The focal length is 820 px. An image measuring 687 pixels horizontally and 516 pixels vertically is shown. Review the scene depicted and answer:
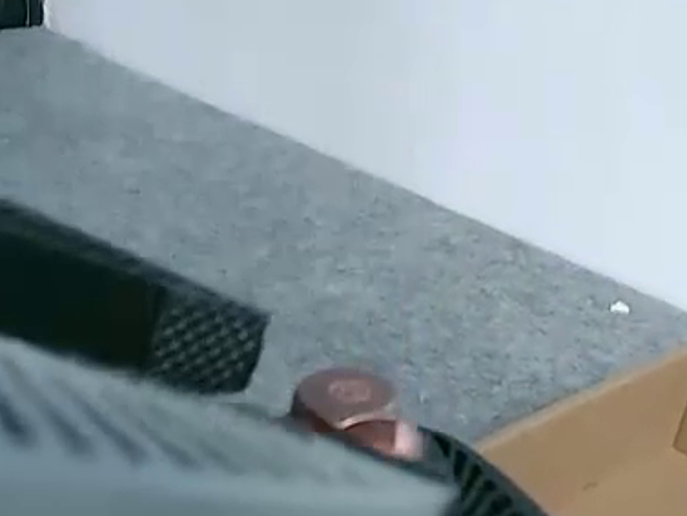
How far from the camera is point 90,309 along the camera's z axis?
97 mm

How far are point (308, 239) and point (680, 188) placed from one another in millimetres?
205

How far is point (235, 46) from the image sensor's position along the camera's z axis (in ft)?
2.03

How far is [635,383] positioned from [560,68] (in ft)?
0.77

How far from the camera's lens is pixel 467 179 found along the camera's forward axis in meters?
0.52

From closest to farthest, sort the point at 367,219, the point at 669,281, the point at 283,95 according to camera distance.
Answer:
the point at 669,281 → the point at 367,219 → the point at 283,95

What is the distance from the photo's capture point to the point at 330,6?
55.4 centimetres

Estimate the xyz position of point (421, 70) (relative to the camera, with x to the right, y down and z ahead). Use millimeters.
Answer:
(50, -119, 523)

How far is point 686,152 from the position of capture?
0.43m

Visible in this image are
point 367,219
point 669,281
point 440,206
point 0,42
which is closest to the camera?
point 669,281

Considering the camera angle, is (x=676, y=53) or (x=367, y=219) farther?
(x=367, y=219)

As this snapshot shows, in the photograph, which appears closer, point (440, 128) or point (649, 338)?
point (649, 338)

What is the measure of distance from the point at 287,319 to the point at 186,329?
28.0cm

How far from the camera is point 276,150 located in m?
0.58

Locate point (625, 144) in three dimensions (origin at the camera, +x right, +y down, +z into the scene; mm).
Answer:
(157, -63, 451)

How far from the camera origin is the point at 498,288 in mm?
443

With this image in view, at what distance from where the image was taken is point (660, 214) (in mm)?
450

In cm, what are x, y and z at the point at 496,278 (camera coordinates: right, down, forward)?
(8.6, 1.1, 45.4)

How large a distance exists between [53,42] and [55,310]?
2.246 feet

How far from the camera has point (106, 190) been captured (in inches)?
18.76

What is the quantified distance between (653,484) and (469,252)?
198 mm

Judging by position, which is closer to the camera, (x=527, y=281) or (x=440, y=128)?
(x=527, y=281)

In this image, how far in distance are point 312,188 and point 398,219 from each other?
2.40 inches
